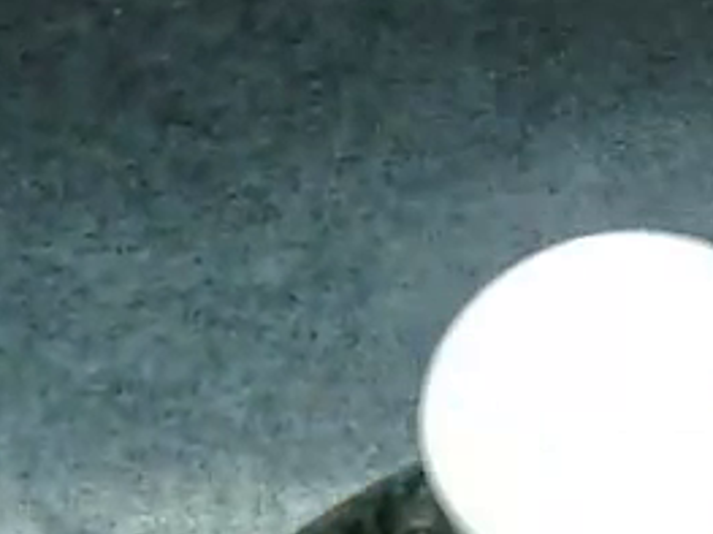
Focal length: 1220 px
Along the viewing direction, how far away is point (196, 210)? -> 9.8 in.
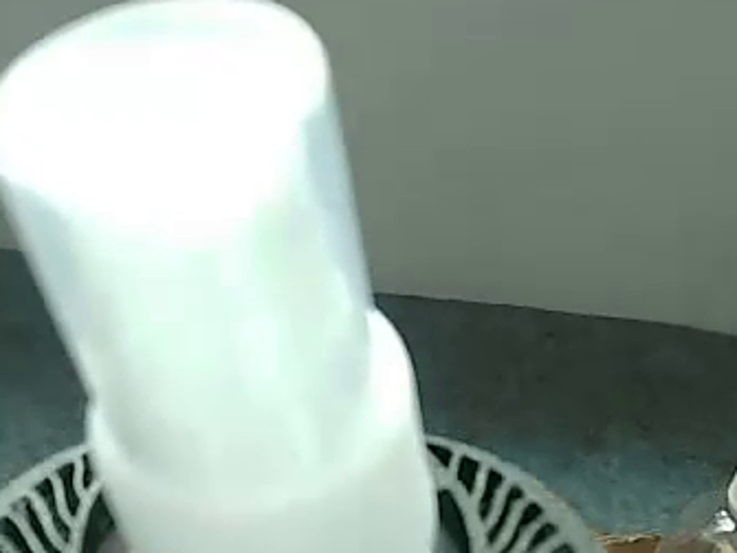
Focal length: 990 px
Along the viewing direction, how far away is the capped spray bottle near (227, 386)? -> 3.2 in.
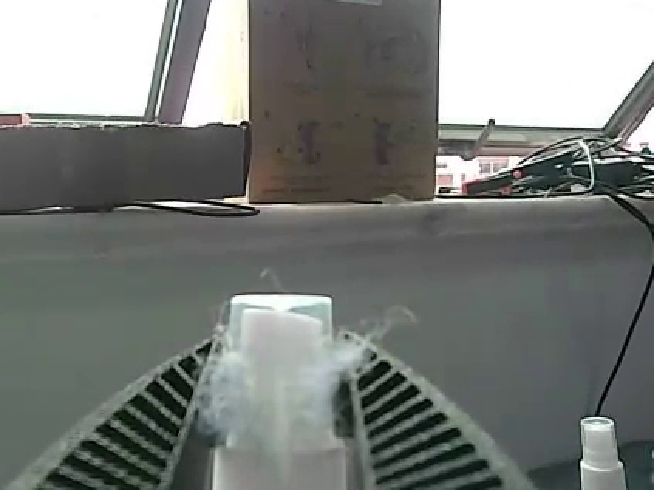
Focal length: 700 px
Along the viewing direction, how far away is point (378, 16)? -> 24.9 in.
